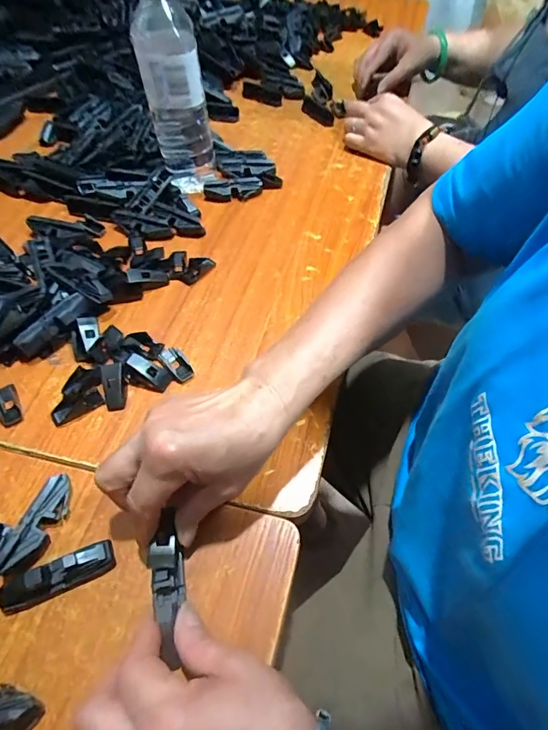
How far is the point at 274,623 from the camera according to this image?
27.8 centimetres

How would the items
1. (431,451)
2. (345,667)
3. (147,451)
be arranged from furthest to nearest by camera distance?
(345,667) > (431,451) > (147,451)

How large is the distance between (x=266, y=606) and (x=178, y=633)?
0.197 feet

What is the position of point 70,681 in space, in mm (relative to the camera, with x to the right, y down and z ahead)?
(-129, 204, 267)

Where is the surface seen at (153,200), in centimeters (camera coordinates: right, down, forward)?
(-14.4, -19.9, 54.0)

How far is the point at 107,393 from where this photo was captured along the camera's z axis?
0.383 meters

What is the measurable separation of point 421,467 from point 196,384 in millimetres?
211

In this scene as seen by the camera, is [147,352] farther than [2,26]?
No

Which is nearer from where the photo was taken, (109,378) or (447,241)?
(447,241)

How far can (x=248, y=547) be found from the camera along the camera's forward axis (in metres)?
0.308

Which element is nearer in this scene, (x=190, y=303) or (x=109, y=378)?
(x=109, y=378)

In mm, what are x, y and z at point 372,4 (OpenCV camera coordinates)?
(230, -811, 979)

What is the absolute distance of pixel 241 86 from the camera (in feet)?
2.483

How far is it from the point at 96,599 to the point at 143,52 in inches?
20.13

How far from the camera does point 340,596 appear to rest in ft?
1.306

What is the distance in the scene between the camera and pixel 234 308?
0.448m

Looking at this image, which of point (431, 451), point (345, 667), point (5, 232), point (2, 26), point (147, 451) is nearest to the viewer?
point (147, 451)

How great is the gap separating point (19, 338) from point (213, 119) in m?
0.467

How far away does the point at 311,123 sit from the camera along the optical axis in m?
0.684

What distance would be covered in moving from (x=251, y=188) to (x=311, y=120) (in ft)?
0.736

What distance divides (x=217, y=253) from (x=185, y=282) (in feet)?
0.181

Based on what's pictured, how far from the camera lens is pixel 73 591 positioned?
0.973ft

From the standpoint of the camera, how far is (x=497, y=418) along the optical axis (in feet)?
0.733
